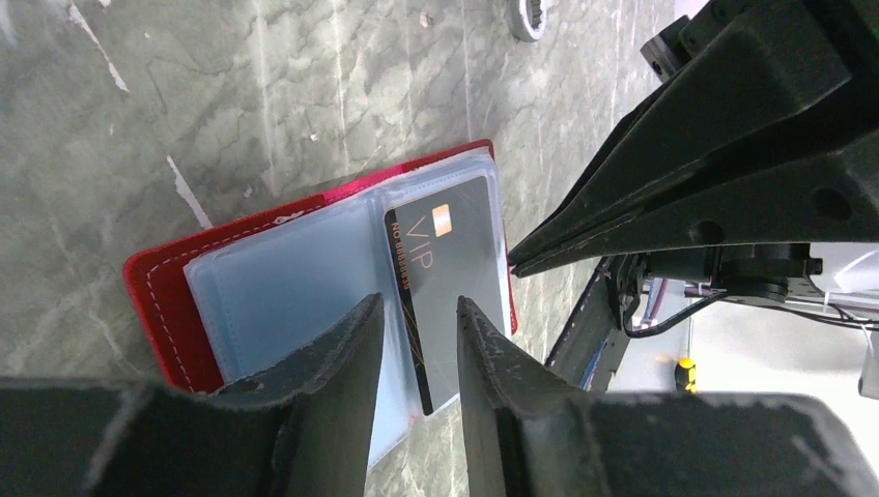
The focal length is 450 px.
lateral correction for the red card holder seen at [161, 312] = Left
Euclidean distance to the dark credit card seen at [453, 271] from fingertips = 1.2 inches
